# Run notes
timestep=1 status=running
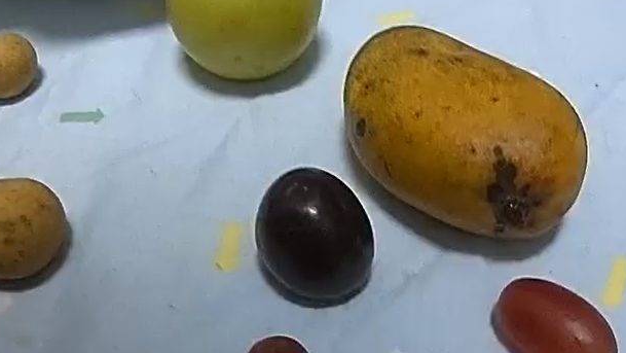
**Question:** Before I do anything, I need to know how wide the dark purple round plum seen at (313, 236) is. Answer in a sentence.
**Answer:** In reality, the dark purple round plum seen at (313, 236) is 2.6 centimeters wide.

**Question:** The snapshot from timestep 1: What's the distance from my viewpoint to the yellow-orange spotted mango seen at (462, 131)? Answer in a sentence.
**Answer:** Looking through the camera, the yellow-orange spotted mango seen at (462, 131) is about 13.3 centimeters away.

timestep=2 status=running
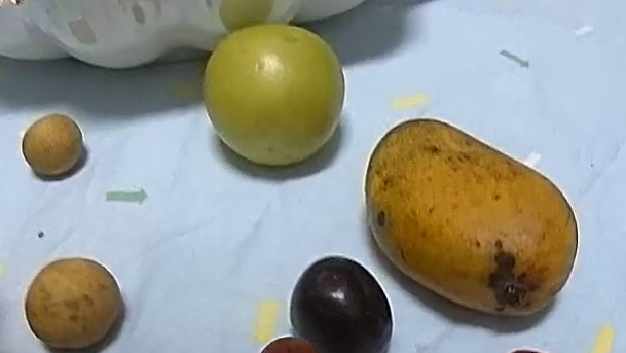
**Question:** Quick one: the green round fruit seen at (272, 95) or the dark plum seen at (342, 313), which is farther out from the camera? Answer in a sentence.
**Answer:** Checking the dark plum seen at (342, 313) against the green round fruit seen at (272, 95), the farther from the camera turns out to be the green round fruit.

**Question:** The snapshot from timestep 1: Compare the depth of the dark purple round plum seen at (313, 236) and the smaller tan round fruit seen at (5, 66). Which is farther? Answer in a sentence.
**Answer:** Checking the dark purple round plum seen at (313, 236) against the smaller tan round fruit seen at (5, 66), the farther from the camera turns out to be the smaller tan round fruit.

